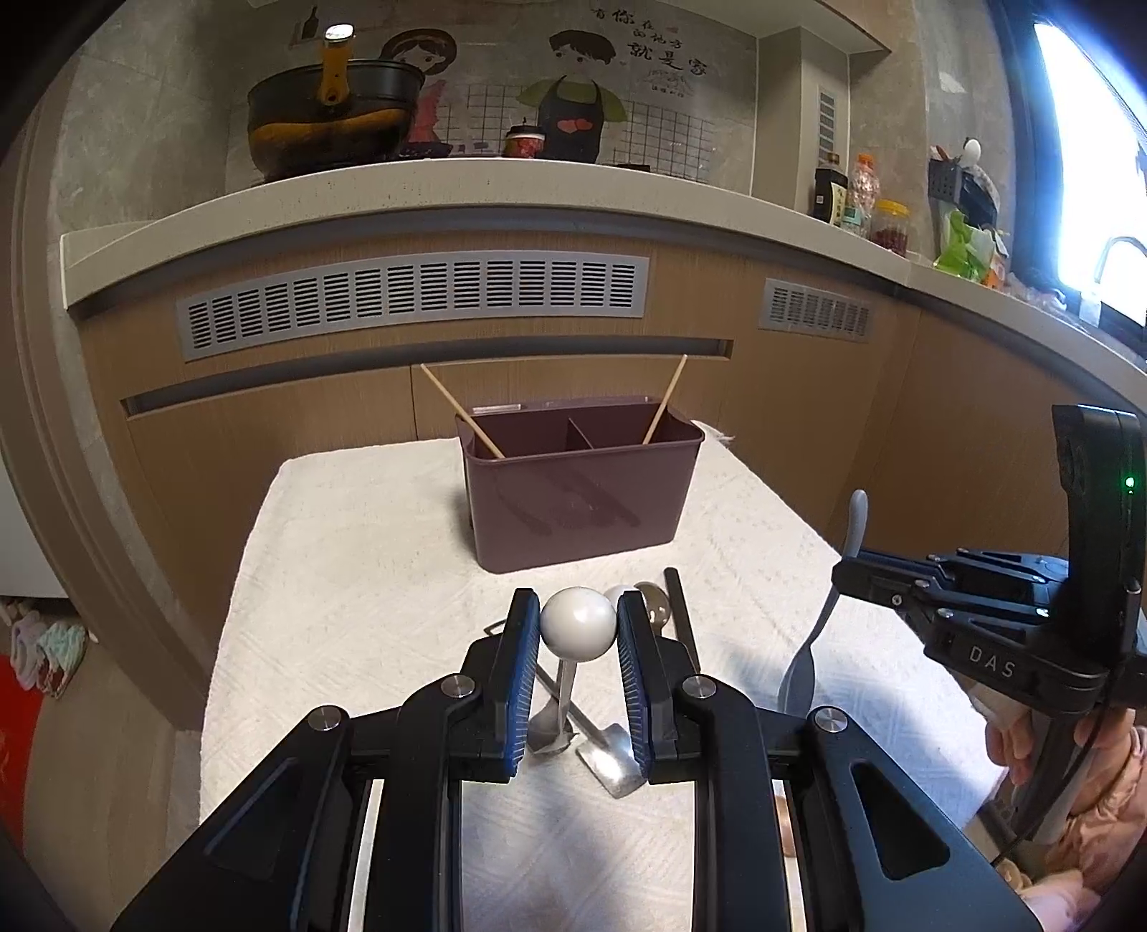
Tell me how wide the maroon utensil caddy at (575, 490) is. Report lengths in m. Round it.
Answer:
roughly 0.18 m
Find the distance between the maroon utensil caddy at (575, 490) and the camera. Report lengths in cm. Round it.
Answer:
Close to 32 cm.
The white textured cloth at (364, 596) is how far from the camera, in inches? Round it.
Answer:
Somewhere near 12 in.
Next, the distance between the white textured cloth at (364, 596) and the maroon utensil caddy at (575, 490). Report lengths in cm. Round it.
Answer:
The distance is about 18 cm.
